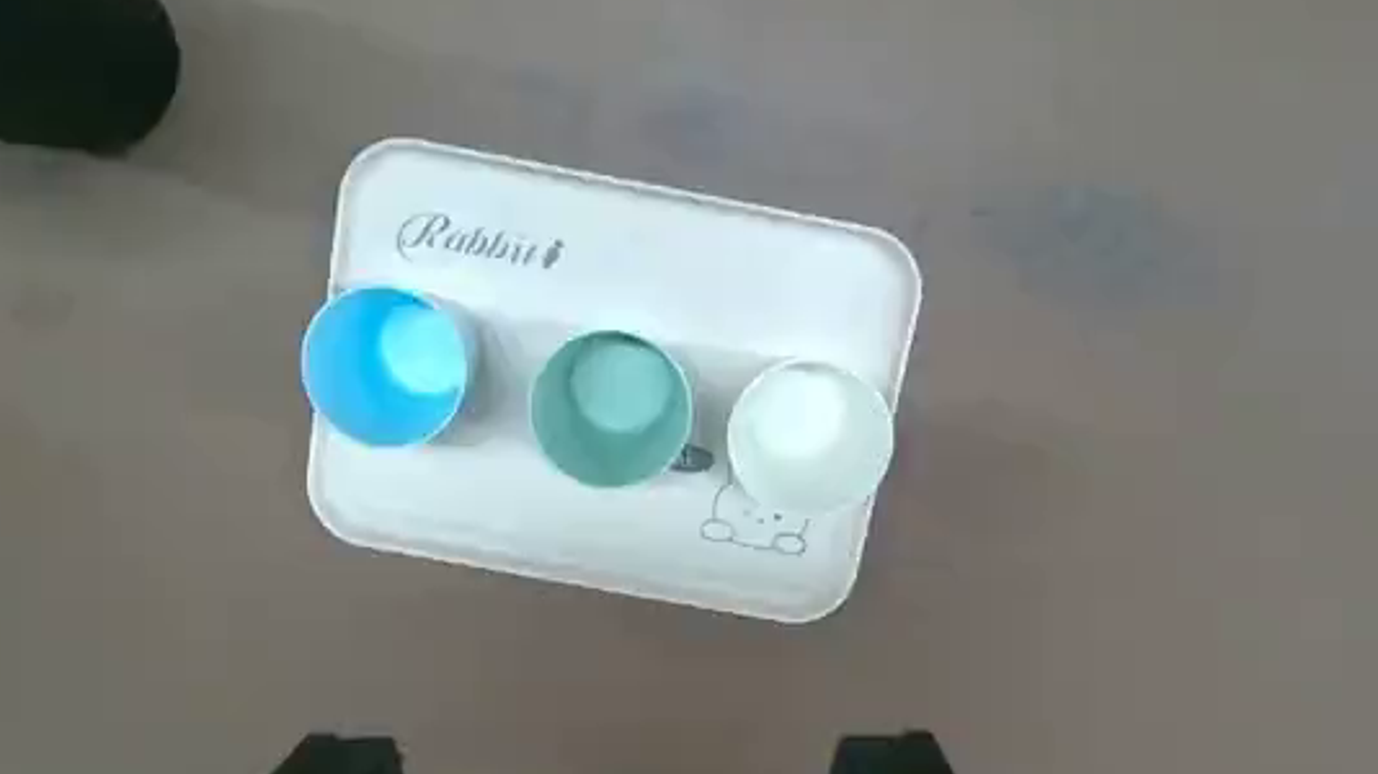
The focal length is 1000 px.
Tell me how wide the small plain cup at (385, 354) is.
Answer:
About 0.085 m.
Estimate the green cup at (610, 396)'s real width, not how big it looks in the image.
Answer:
It's about 0.081 m across.
